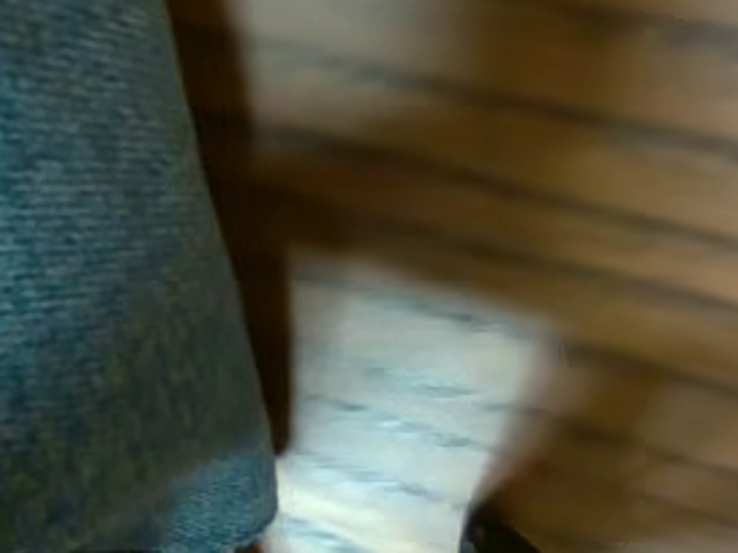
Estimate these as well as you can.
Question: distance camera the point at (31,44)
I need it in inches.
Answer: about 2.3 inches

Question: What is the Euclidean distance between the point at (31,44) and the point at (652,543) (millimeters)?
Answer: about 79 millimeters

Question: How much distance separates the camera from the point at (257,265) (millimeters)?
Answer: about 87 millimeters

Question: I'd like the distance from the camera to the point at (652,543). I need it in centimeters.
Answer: about 9.7 centimeters

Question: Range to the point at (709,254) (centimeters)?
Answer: about 8.0 centimeters

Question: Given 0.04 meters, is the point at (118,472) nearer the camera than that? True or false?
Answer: false

